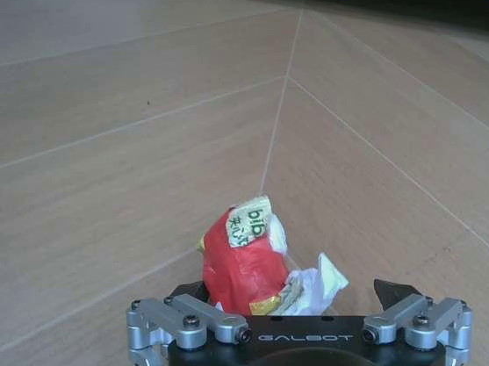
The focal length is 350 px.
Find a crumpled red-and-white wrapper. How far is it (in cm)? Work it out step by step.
Pixel: (251, 261)
Opposite edges: (203, 273), (286, 244)
Apparent size = √((286 - 203)² + (273 - 244)²) = 88 px
Actual size ≈ 4.5 cm
Depth = focal length · actual size / apparent size = 350 · 4.5 / 88 = 17.9 cm
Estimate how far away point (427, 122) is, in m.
0.356
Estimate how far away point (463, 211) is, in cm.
28.6
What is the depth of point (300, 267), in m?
0.238
